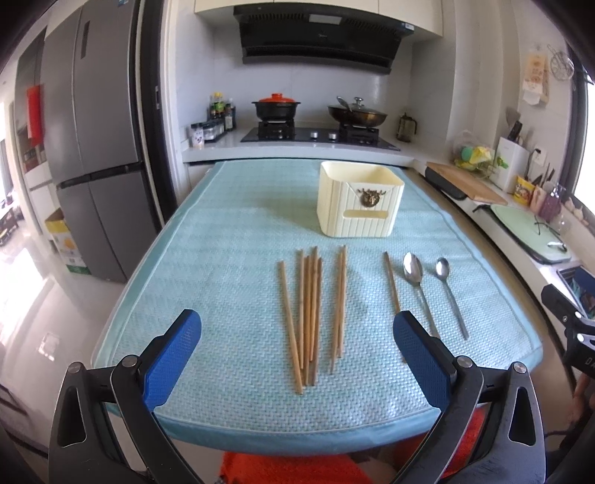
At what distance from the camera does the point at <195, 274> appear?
The depth is 37.6 cm.

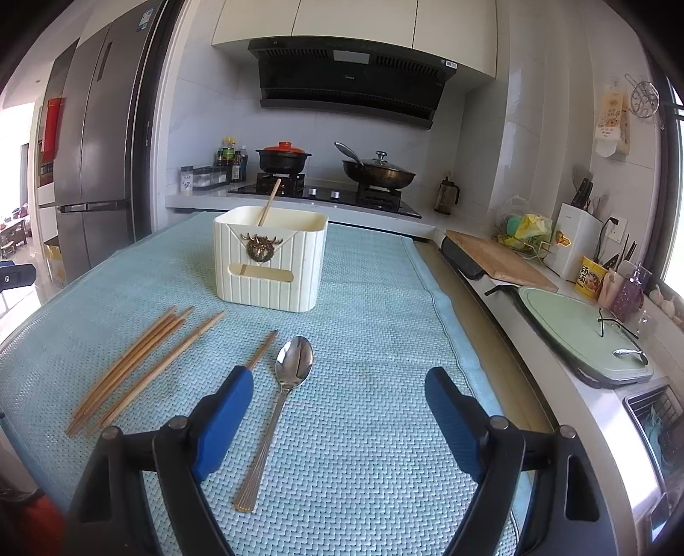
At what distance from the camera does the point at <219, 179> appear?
The depth is 106.0 cm.

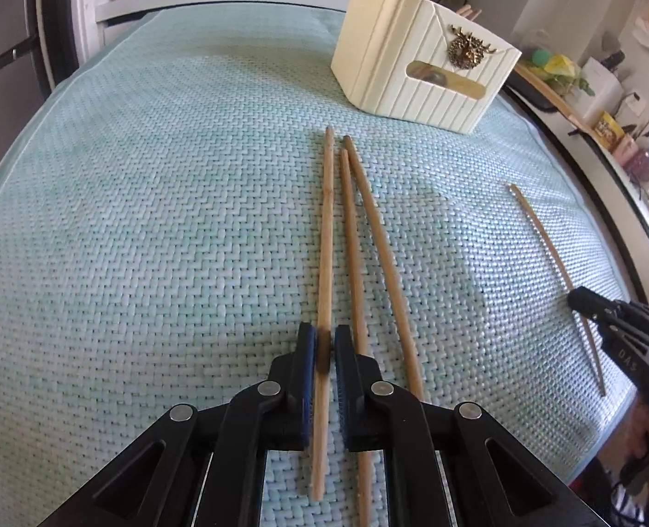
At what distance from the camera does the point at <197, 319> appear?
The depth is 12.0 cm.

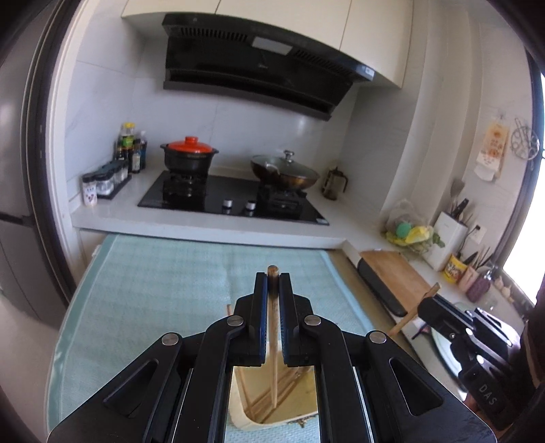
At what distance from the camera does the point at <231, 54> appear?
The depth is 66.9 cm.

